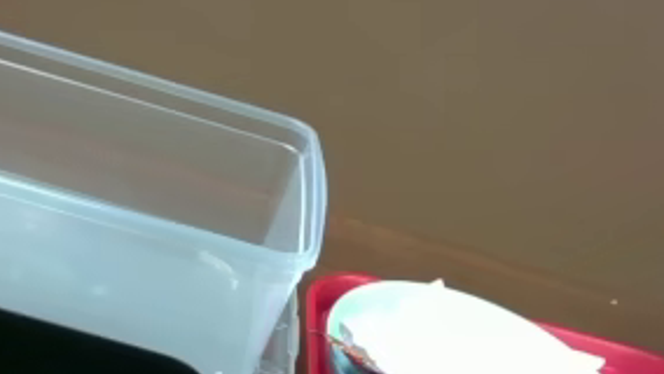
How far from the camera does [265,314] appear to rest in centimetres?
32.2

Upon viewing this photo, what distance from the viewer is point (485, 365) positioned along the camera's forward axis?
1.554ft

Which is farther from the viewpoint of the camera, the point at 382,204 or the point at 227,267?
the point at 382,204

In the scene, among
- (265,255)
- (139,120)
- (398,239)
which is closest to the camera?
(265,255)

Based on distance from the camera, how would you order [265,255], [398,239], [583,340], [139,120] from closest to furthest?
[265,255] → [139,120] → [583,340] → [398,239]

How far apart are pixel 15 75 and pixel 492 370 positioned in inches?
13.29

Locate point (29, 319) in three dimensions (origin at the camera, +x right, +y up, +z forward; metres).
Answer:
(-0.130, -0.056, 0.311)

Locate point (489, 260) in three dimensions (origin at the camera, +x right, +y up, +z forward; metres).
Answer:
(0.129, -0.062, 0.643)

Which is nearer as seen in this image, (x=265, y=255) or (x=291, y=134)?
(x=265, y=255)

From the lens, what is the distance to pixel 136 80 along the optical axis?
1.463 ft

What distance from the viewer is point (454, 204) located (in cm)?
63.5

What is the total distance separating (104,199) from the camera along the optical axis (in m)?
0.467

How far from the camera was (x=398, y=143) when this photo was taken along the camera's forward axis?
2.010 ft

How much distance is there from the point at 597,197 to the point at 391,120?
0.181m

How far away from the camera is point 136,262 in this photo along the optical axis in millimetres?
309

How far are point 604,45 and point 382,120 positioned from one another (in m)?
0.169

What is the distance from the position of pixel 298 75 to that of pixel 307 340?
228 millimetres

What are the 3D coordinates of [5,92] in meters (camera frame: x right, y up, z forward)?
(-0.193, 0.056, 0.440)

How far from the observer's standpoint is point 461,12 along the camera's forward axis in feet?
1.901

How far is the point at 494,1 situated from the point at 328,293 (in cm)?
25.0

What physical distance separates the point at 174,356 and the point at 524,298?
34.4 cm

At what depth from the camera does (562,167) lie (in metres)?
0.628

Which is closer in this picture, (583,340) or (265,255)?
(265,255)
